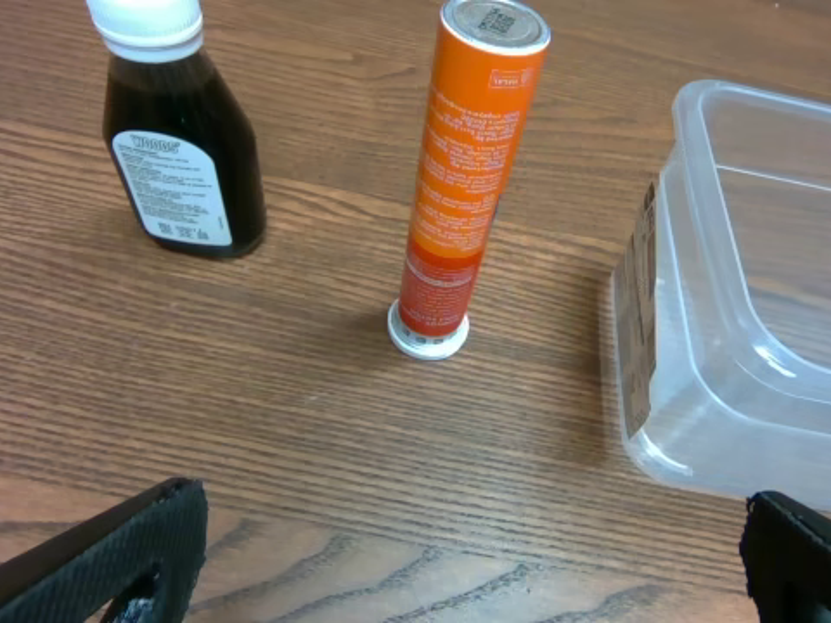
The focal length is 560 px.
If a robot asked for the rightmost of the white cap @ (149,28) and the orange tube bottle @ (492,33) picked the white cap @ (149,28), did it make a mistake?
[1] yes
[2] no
1
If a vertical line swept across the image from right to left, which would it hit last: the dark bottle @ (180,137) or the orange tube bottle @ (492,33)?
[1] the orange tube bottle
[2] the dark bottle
2
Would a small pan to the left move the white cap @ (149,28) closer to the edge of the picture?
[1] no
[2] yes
1
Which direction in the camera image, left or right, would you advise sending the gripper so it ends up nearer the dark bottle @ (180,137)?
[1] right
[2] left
2
